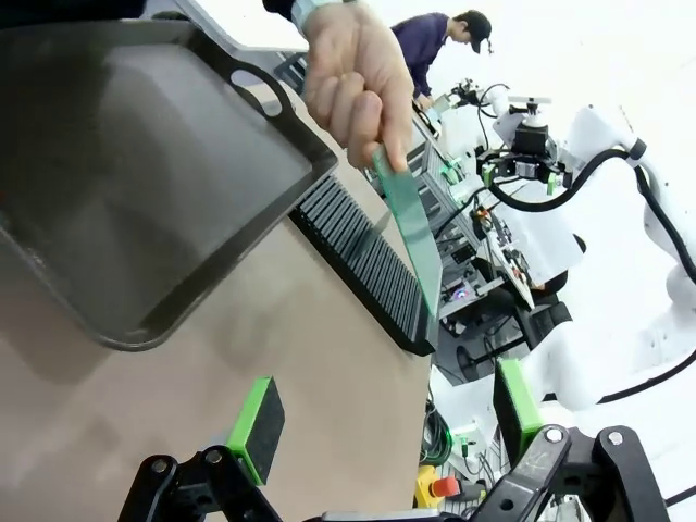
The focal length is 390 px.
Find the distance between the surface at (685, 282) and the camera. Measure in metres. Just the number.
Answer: 0.617
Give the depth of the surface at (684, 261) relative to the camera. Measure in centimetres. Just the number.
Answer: 52.7
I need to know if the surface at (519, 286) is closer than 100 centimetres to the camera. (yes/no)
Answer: no
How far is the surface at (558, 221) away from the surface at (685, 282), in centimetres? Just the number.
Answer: 179.0
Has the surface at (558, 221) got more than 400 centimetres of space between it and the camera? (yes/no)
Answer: no
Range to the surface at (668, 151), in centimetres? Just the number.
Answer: 310.2
